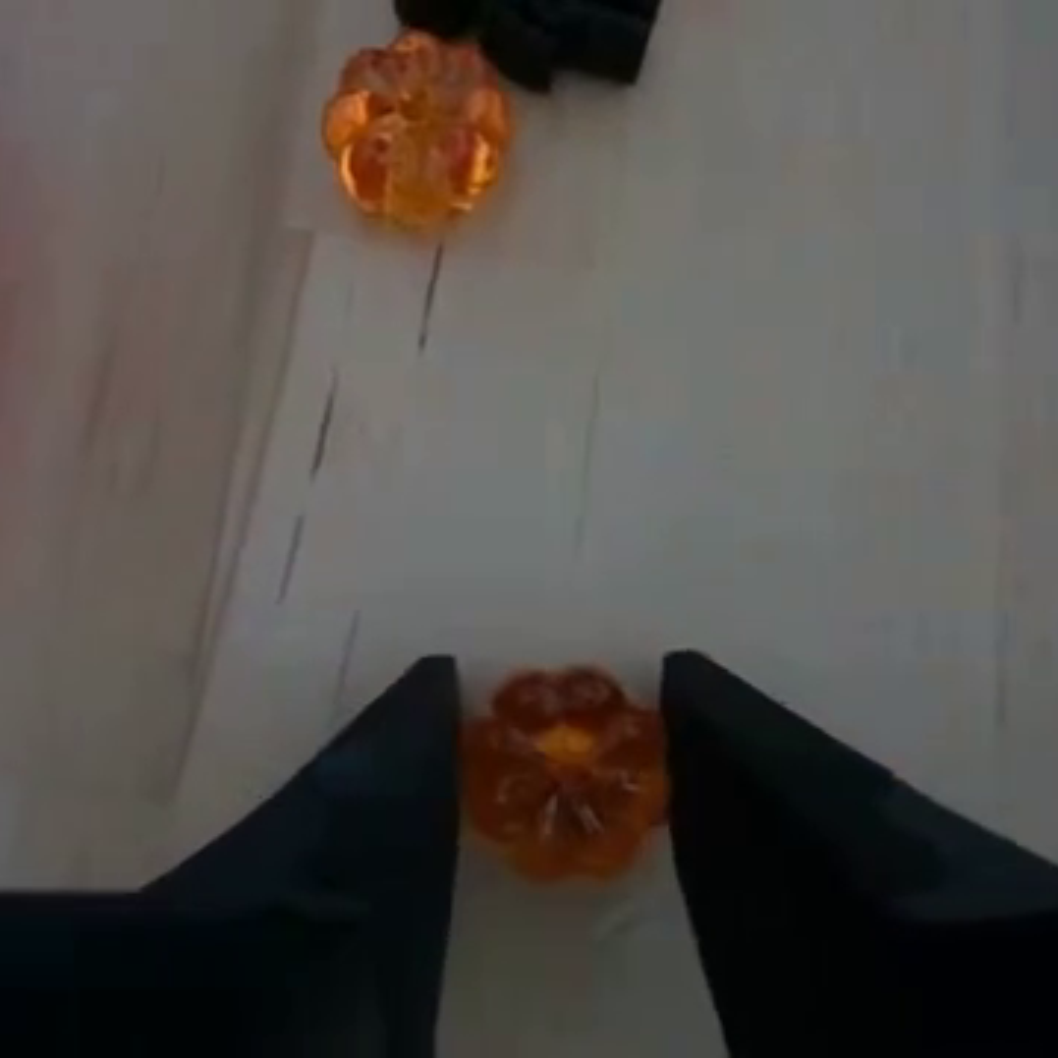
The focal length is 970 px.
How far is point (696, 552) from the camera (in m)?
0.113
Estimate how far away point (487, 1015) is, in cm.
10.3
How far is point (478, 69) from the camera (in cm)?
11.8
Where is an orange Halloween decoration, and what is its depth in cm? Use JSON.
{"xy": [564, 750], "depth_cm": 10.1}
